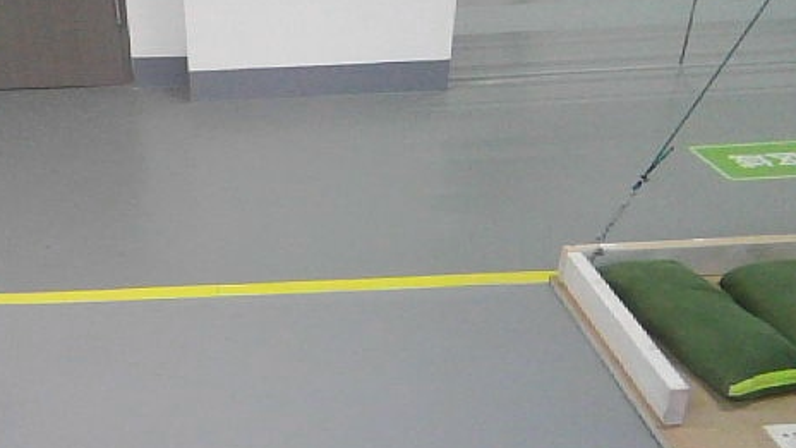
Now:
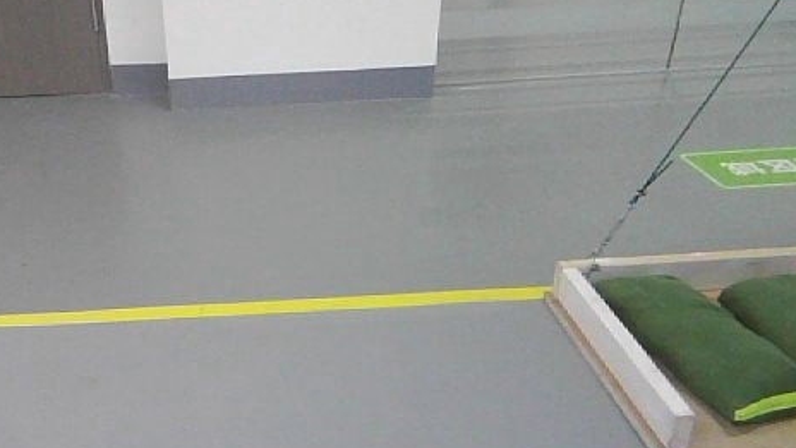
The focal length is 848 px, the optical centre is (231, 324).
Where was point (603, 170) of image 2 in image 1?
[613, 162]
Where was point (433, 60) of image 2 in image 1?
[447, 55]
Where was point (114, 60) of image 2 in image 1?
[136, 53]
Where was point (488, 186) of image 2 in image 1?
[499, 176]
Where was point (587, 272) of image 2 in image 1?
[591, 256]
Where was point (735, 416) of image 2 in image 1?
[729, 391]
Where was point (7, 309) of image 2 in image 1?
[31, 288]
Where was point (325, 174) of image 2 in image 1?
[339, 163]
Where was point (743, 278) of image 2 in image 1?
[744, 264]
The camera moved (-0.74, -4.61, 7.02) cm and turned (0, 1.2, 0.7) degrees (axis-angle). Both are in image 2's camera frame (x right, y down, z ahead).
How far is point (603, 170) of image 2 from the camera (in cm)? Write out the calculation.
Same point in image 1: (613, 162)
Lens distortion: small
Corrected for the turn = (613, 162) rotated by (0, -1.2, -0.7) degrees = (590, 159)
Disparity in x = 590 − 603 = -13 px
Pixels from centre = 590 − 231 = 359 px
Depth = (focal length × move right − pixels from centre × move ahead) / disparity = (848 × (-0.74) − 359 × 7.02) / (-13) = (-627.52 − 2520.18) / (-13) = -3147.7 / (-13) = 242.1 cm
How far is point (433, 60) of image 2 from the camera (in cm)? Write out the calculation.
Same point in image 1: (447, 55)
Lens distortion: small
Corrected for the turn = (447, 55) rotated by (0, -1.2, -0.7) degrees = (425, 54)
Disparity in x = 425 − 433 = -8 px, too small to triangulate
Depth ≈ 299.0 cm
